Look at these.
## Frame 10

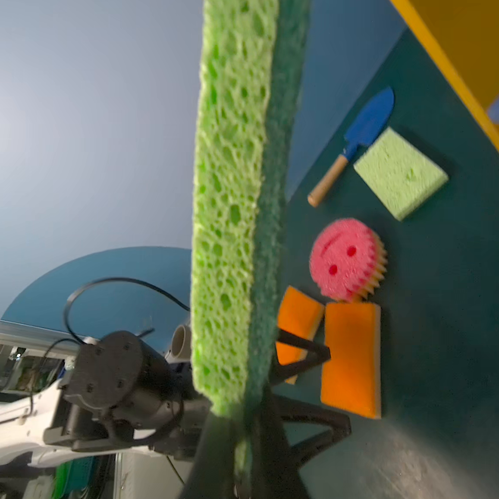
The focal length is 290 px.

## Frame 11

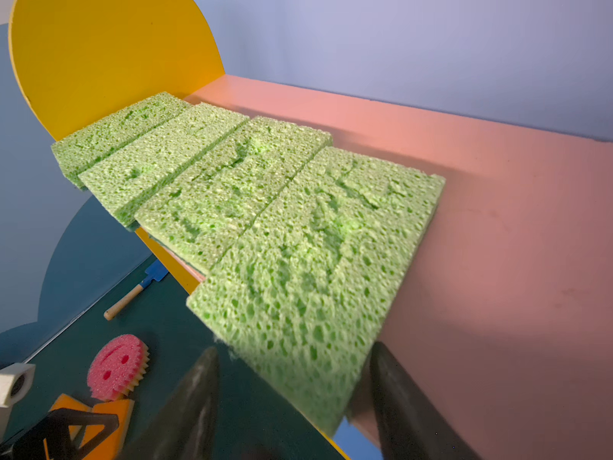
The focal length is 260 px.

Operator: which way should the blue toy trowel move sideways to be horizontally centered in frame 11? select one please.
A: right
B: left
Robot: A
